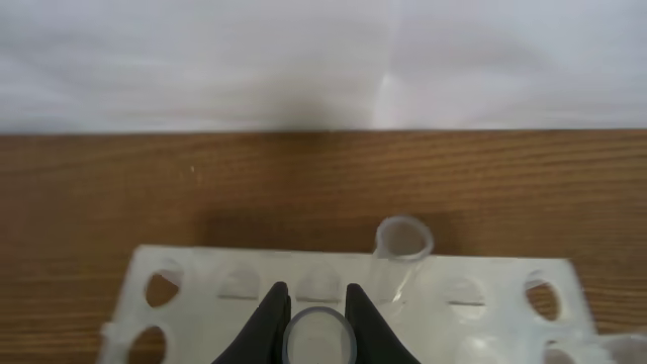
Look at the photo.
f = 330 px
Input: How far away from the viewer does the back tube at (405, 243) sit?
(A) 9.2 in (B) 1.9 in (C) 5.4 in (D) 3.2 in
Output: (A) 9.2 in
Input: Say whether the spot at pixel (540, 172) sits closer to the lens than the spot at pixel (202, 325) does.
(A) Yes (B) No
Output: (B) No
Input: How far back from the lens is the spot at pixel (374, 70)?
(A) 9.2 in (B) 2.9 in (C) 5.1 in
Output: (A) 9.2 in
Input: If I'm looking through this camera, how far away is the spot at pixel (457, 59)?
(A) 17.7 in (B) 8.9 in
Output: (B) 8.9 in
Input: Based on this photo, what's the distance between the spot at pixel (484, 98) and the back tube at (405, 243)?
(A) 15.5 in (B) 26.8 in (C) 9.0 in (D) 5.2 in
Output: (D) 5.2 in
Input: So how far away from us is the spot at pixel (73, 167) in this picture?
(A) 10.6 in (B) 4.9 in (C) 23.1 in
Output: (A) 10.6 in
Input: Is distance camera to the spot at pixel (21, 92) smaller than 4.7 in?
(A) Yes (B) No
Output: (B) No
